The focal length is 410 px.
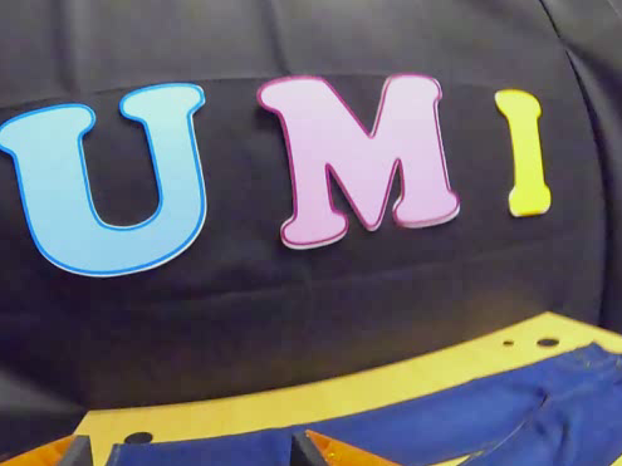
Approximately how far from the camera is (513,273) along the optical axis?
86.0cm

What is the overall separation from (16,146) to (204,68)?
1.081ft

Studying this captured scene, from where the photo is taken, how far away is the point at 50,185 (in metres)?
0.515

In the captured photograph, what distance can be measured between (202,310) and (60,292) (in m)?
0.248

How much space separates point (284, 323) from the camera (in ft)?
2.334

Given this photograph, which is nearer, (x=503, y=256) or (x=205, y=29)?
(x=205, y=29)

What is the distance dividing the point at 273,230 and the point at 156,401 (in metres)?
0.458

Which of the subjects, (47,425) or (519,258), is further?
(519,258)

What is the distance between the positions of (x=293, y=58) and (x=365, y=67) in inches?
5.28

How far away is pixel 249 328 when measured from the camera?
2.271ft

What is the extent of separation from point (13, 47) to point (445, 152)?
0.790 meters

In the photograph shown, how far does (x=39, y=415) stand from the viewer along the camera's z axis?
0.596 m

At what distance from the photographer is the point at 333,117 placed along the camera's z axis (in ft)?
2.143

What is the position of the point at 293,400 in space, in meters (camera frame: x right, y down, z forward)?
(-0.018, 0.373, 0.739)

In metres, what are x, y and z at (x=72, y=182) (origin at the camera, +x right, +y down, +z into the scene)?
(-0.355, -0.094, 0.527)

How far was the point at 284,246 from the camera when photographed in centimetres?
66.6

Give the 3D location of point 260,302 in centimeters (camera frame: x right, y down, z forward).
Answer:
(-8.5, 13.6, 68.3)

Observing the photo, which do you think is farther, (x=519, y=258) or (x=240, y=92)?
(x=519, y=258)

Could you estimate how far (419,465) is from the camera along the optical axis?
0.478 meters

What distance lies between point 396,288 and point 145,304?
0.465 metres

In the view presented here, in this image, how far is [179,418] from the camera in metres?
0.674
